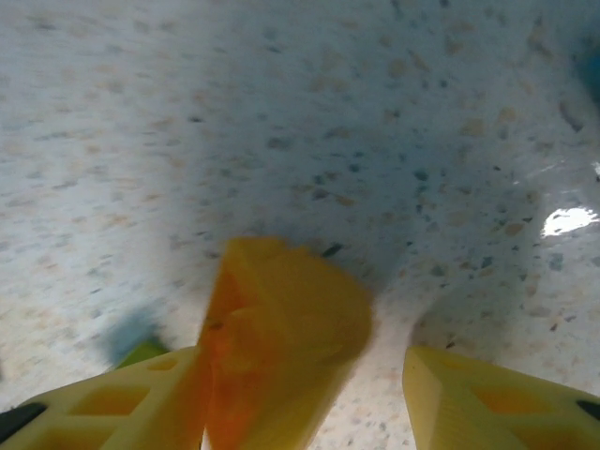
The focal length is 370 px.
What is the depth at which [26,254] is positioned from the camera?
123mm

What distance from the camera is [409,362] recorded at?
0.09m

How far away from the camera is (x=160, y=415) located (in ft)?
0.21

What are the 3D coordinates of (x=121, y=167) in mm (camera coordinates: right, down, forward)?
(-48, -17, 98)

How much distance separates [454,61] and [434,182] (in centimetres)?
2.3

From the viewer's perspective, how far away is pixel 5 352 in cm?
15.2

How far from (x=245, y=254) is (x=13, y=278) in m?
0.11

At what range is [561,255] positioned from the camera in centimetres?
7.6

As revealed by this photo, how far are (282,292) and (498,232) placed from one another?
4.7 centimetres

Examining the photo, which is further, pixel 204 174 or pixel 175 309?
pixel 175 309

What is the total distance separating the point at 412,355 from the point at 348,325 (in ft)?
0.06

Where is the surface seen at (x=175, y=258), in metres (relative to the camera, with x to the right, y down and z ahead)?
(-0.036, 0.008, 0.105)

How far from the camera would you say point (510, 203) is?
2.94 inches

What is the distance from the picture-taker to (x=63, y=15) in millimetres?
85

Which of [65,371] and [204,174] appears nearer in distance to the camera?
[204,174]

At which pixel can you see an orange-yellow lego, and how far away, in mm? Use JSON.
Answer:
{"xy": [281, 338], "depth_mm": 71}

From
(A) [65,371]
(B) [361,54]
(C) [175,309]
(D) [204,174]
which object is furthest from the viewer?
(A) [65,371]

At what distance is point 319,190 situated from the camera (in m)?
0.09
